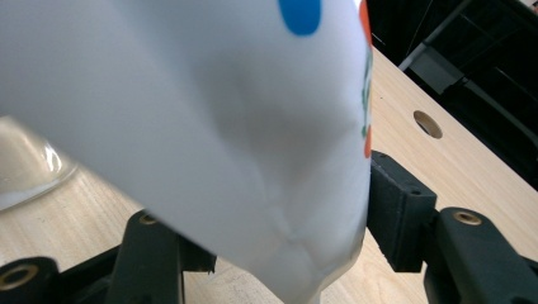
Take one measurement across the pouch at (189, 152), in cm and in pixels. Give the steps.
True span ~ 6.4 cm
Edges: (66, 152), (363, 152)
Apparent span = 363 - 66 = 297 px
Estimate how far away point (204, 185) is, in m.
0.055
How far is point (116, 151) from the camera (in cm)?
4.5
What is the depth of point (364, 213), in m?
0.087
